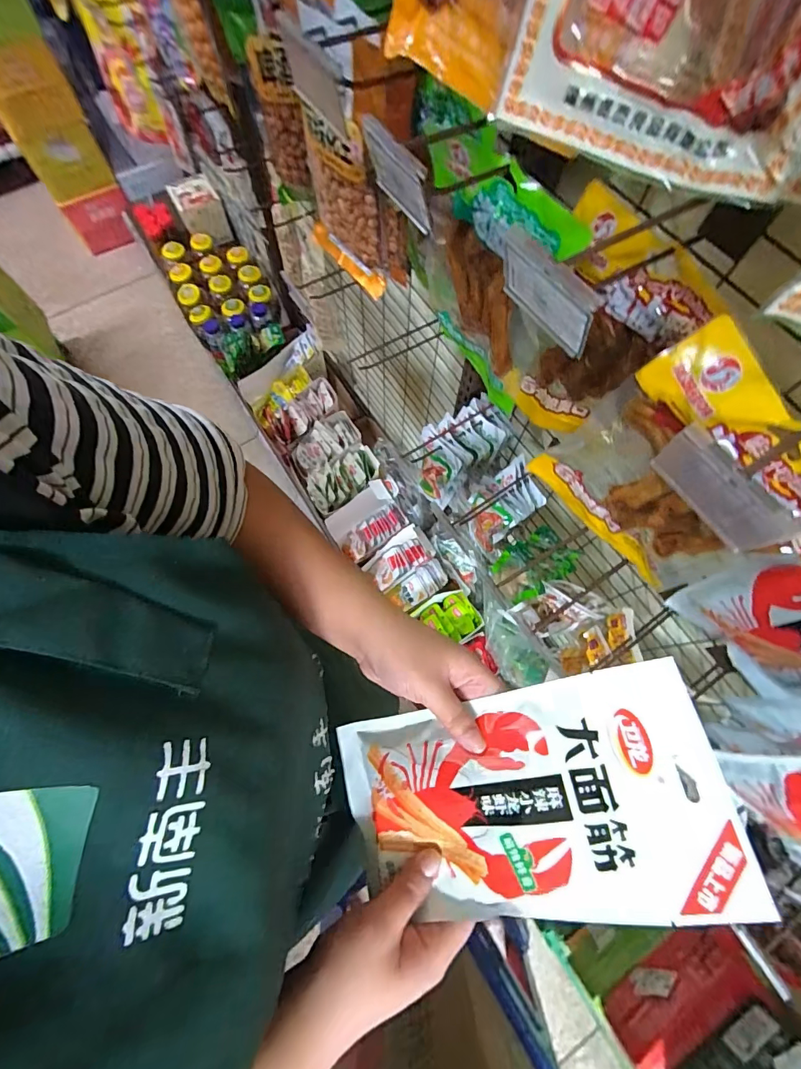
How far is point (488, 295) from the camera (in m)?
0.41
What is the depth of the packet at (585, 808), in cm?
27.4
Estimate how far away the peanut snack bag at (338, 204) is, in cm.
51.1
